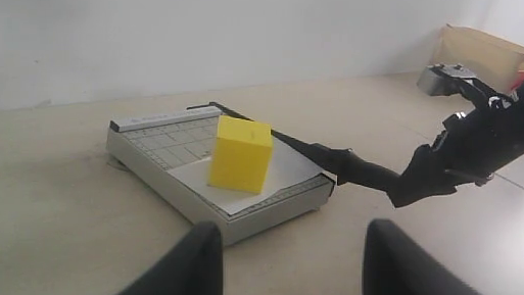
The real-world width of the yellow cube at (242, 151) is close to 6.1 cm.
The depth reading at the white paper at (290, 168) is 61.7 cm.
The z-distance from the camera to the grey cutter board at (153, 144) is 58.8 cm.
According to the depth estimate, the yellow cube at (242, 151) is 52.1 cm from the camera.
